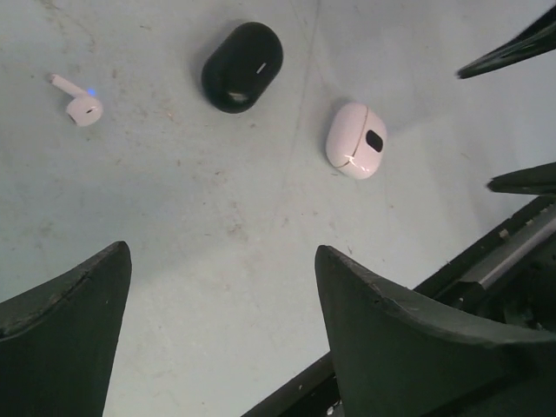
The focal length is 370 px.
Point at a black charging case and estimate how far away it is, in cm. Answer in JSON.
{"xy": [242, 67], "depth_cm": 22.6}
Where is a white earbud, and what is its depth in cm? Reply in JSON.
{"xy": [83, 108], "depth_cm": 19.4}
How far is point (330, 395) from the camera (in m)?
0.26
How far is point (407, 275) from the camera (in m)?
0.31
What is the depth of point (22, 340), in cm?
7.4
